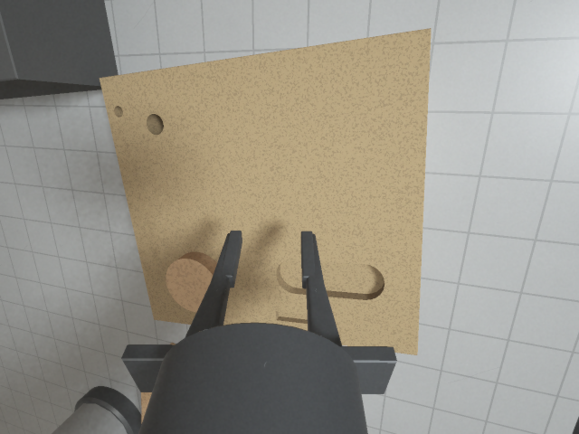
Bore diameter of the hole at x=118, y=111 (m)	0.008
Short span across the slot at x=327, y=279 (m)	0.027
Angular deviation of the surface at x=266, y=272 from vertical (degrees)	90
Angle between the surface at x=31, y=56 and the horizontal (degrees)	90
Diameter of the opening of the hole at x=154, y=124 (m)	0.014
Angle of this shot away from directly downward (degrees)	25
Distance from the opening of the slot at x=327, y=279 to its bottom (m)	0.008
